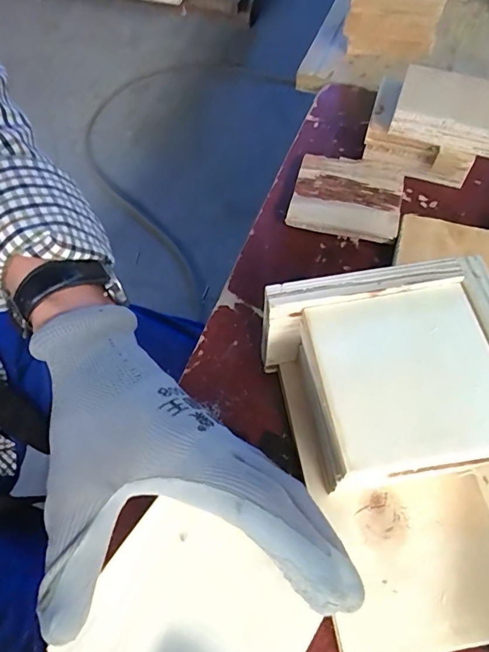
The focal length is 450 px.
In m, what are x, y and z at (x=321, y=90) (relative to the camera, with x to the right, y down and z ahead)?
(0.079, -0.242, 0.464)

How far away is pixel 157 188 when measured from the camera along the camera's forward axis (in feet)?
4.137

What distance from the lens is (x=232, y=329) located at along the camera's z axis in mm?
347

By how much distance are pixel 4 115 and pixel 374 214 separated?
27.4cm

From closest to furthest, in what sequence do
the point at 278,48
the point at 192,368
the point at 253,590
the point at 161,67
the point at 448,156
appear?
the point at 253,590
the point at 192,368
the point at 448,156
the point at 278,48
the point at 161,67

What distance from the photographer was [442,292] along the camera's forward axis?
255 mm

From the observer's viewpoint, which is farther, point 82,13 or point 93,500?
point 82,13

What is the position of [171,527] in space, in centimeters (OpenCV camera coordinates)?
(-3.5, 9.5, 21.3)

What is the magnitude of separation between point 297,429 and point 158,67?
1.370m

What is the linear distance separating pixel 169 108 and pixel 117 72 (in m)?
0.246

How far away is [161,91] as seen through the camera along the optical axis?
1328mm

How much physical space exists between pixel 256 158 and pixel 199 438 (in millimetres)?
1554

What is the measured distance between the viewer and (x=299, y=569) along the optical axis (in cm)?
18.9

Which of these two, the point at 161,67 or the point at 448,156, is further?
the point at 161,67

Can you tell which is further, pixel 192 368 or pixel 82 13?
pixel 82 13

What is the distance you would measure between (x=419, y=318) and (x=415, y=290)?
18 millimetres

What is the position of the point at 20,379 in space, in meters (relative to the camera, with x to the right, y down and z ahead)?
(-0.222, 0.053, 0.447)

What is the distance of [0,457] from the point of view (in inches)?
17.71

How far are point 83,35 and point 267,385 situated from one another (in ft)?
5.148

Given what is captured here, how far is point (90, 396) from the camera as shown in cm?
22.7

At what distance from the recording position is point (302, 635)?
0.190 m

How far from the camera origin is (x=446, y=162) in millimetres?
384

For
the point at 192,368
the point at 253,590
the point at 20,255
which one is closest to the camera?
the point at 253,590
